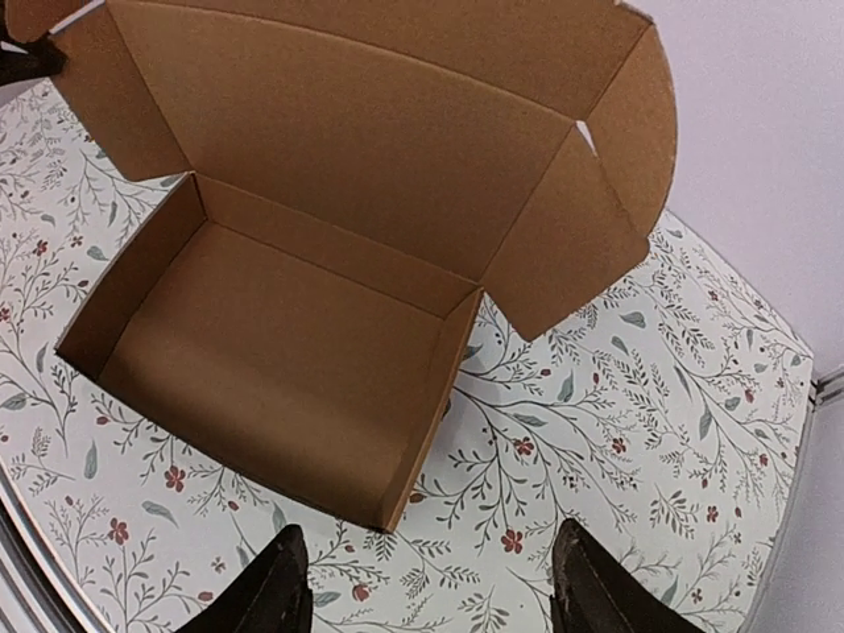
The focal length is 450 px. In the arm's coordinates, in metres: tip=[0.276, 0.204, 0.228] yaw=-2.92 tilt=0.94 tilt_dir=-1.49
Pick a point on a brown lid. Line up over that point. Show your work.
Brown lid: pixel (405, 121)
Spot straight below the gripper: (369, 539)
Gap right in the image ≈ -0.002 m
Gap up in the image ≈ 0.172 m
Image right, in the arm's axes = (cos(yaw), sin(yaw)) = (cos(-2.92), sin(-2.92)) = (-0.976, -0.220)
Image up, in the arm's axes = (-sin(yaw), cos(yaw)) = (0.220, -0.976)
Move = gap right × image right + gap up × image up = -0.002 × (-0.976, -0.220) + 0.172 × (0.220, -0.976) = (0.040, -0.167) m
Goal = tip + move = (0.276, 0.204) + (0.040, -0.167) = (0.316, 0.037) m
Distance to move = √(0.040² + (-0.167)²) = 0.172 m
Lined up already (within 0.02 m)? 0.172 ≥ 0.02, so no
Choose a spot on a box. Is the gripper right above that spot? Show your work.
Box: pixel (397, 158)
Spot straight below the gripper: (369, 539)
Gap right in the image ≈ -0.002 m
Gap up in the image ≈ 0.176 m
Image right, in the arm's axes = (cos(yaw), sin(yaw)) = (cos(-2.92), sin(-2.92)) = (-0.976, -0.220)
Image up, in the arm's axes = (-sin(yaw), cos(yaw)) = (0.220, -0.976)
Move = gap right × image right + gap up × image up = -0.002 × (-0.976, -0.220) + 0.176 × (0.220, -0.976) = (0.041, -0.171) m
Goal = tip + move = (0.276, 0.204) + (0.041, -0.171) = (0.317, 0.033) m
Distance to move = √(0.041² + (-0.171)²) = 0.176 m
Lined up (within 0.02 m)? 0.176 ≥ 0.02, so no
